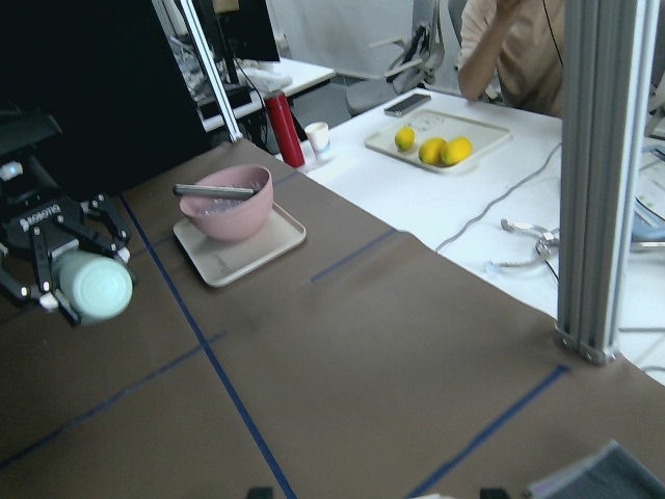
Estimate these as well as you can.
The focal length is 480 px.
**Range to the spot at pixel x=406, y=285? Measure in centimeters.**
77 cm

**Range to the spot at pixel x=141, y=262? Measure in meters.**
1.03 m

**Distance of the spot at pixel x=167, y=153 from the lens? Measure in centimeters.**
142 cm

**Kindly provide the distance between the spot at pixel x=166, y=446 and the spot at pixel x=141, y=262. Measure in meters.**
0.50 m

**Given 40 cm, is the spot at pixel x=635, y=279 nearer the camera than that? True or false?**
False

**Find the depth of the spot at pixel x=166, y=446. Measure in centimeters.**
63 cm

